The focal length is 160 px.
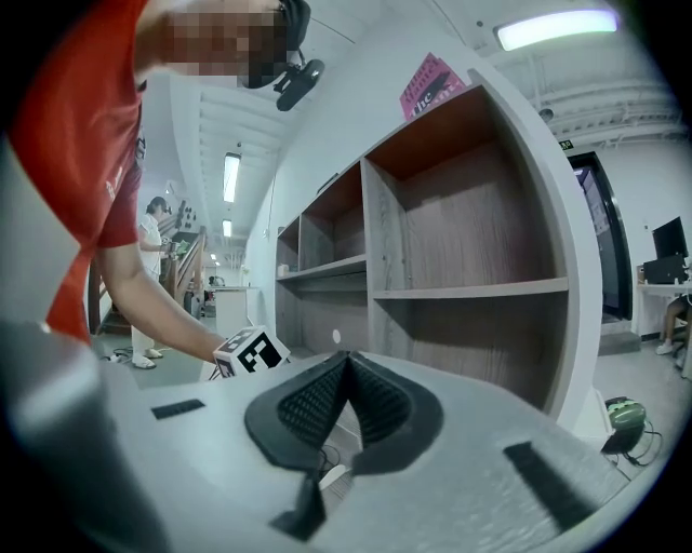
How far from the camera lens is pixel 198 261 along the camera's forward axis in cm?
285.5

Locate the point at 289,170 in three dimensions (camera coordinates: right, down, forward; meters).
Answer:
(-0.519, -0.912, 1.254)

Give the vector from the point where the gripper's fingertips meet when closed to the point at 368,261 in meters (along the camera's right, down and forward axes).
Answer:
(0.040, -0.072, 0.164)

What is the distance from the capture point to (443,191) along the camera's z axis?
0.941 feet

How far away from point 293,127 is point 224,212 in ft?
8.996

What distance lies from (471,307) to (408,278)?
0.136 meters

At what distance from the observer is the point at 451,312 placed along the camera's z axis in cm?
27.0

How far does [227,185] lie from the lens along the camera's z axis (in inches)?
73.46

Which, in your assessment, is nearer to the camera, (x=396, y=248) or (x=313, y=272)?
(x=396, y=248)

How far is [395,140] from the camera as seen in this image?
24.4 cm

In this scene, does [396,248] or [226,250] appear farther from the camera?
[226,250]

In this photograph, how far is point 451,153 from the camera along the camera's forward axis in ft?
0.826

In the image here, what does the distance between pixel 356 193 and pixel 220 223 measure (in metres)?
4.448

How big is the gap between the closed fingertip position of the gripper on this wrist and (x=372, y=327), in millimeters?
160

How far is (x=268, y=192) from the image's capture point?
1.918 meters

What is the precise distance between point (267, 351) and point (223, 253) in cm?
418.4

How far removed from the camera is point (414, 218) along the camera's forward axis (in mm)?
340

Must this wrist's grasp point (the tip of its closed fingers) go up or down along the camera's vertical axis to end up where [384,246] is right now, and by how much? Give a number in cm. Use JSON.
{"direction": "up", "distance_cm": 10.2}

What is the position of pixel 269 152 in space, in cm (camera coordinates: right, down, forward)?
(-108.3, -167.0, 182.7)

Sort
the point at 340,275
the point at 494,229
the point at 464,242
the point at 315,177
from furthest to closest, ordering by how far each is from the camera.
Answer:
the point at 315,177, the point at 340,275, the point at 464,242, the point at 494,229

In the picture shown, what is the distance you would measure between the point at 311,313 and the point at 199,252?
3899mm

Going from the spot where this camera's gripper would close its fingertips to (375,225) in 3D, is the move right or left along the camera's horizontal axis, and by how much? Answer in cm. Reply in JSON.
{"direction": "right", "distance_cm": 5.6}

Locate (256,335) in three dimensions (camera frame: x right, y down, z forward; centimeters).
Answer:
(-12.2, 8.3, 19.4)

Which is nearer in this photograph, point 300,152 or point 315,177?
point 315,177

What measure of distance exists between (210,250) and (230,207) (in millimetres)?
1113

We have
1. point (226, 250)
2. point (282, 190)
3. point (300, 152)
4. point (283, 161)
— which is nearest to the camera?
point (300, 152)

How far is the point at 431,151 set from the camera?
257 millimetres
